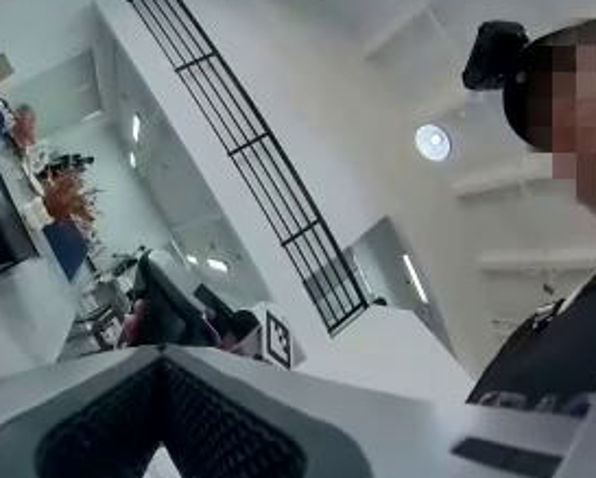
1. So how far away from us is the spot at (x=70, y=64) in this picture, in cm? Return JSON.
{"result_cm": 402.2}
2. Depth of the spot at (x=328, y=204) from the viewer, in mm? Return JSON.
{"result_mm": 5128}
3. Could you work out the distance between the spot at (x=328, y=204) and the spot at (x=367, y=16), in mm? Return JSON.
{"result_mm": 3081}
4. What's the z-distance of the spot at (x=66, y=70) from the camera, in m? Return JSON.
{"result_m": 4.068}
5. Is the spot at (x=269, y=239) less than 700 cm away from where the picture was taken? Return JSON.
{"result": true}
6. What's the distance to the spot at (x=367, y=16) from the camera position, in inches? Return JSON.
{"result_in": 193.4}
